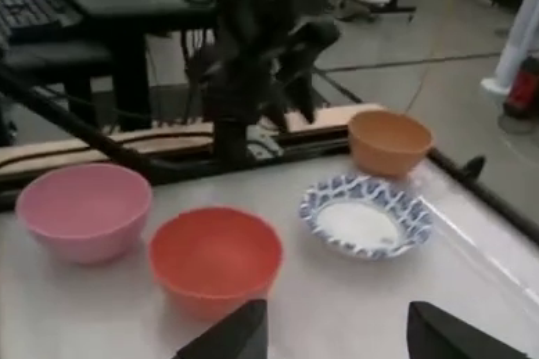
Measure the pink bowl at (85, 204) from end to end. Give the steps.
Real size: about 14.4 cm
Endpoints: (21, 192), (142, 227)
Size in pixels = sqrt((142 - 21)^2 + (227 - 192)^2) = 126 px
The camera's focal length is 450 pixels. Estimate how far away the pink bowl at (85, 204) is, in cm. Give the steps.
Distance from the camera = focal length * real size / size in pixels = 450 * 14.4 / 126 = 51.4 cm
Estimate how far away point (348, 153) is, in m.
0.82
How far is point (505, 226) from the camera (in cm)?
72.3
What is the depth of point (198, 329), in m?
0.50
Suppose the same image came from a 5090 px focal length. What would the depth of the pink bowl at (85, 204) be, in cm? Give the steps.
Distance from the camera = focal length * real size / size in pixels = 5090 * 14.4 / 126 = 581.7 cm
